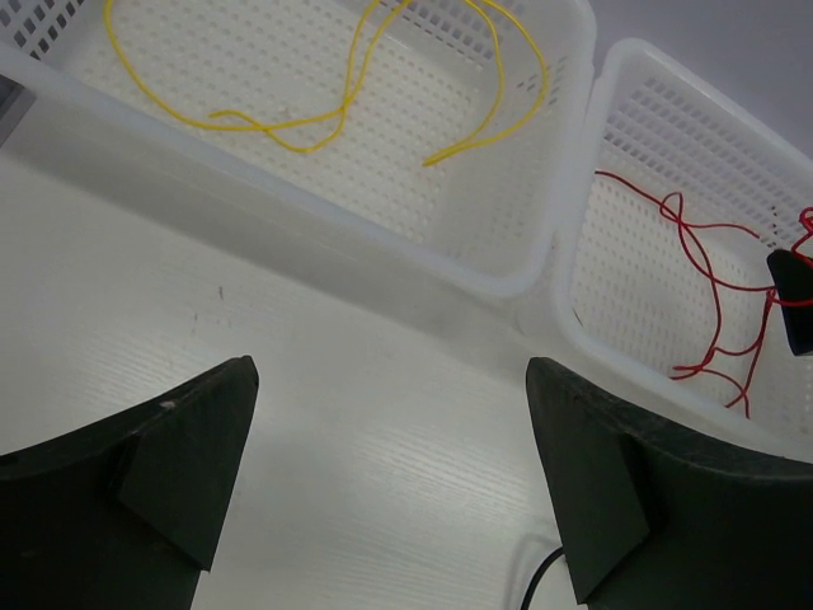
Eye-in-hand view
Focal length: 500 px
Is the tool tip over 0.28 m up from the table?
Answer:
Nope.
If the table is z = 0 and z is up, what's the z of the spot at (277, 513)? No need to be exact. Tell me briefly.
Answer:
The spot at (277, 513) is 0.00 m above the table.
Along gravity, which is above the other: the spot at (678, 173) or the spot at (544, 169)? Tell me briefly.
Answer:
Of the spot at (678, 173) and the spot at (544, 169), the spot at (544, 169) is higher.
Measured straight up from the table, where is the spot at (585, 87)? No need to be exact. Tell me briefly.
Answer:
Measured up from the table, the spot at (585, 87) is at 0.10 m.
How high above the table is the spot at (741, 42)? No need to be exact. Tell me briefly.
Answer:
Relative to the table, the height of the spot at (741, 42) is 0.13 m.
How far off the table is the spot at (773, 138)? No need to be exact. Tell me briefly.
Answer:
Relative to the table, the height of the spot at (773, 138) is 0.10 m.
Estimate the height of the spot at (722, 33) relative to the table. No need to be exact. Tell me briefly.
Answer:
Measured up from the table, the spot at (722, 33) is at 0.13 m.
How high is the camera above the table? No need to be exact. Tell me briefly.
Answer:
The camera is 0.34 m above the table.
